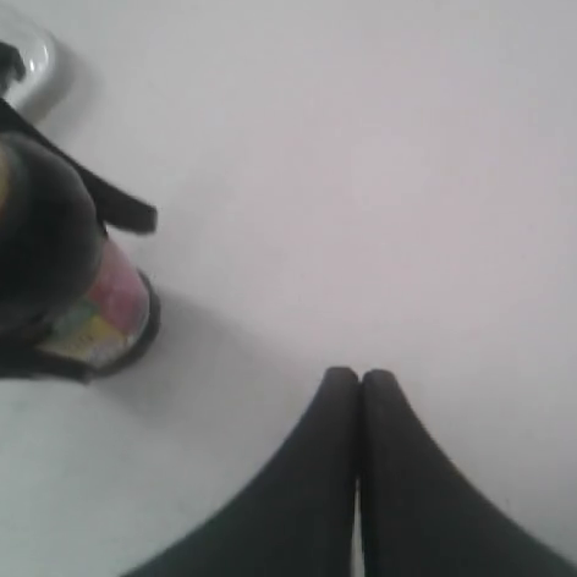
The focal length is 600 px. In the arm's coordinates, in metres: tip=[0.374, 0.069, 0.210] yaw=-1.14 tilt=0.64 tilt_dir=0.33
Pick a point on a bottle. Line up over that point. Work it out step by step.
Bottle: pixel (44, 271)
Going straight down, the gripper lands at: (319, 426)
Offset right in the image ≈ -0.086 m
Offset up in the image ≈ 0.041 m
Image right, in the arm's axes = (cos(yaw), sin(yaw)) = (cos(-1.14), sin(-1.14)) = (0.418, -0.909)
Image up, in the arm's axes = (-sin(yaw), cos(yaw)) = (0.909, 0.418)
Move = offset right * image right + offset up * image up = -0.086 * (0.418, -0.909) + 0.041 * (0.909, 0.418) = (0.001, 0.095) m
New position = tip + move = (0.374, 0.069) + (0.001, 0.095) = (0.375, 0.164) m
Distance to move = sqrt(0.001^2 + 0.095^2) = 0.095 m
Lined up already (within 0.02 m)? 0.095 >= 0.02, so no
